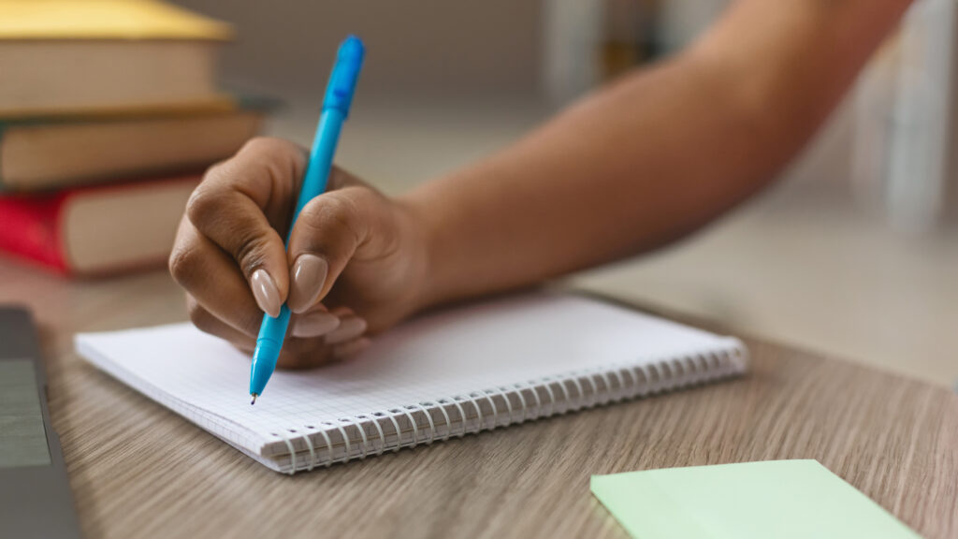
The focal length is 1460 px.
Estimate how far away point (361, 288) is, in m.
0.525
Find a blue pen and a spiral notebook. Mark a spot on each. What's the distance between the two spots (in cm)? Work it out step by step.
Blue pen: at (312, 191), depth ≈ 51.2 cm
Spiral notebook: at (421, 375), depth ≈ 50.1 cm
Gap in the image plane ≈ 7.4 cm
Depth gap = 51.2 - 50.1 = 1.1 cm
Distance = √(gap in the image plane² + depth gap²) = √(7.4² + 1.1²) = 7.5 cm
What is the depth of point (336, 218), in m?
0.479
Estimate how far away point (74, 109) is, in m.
0.694
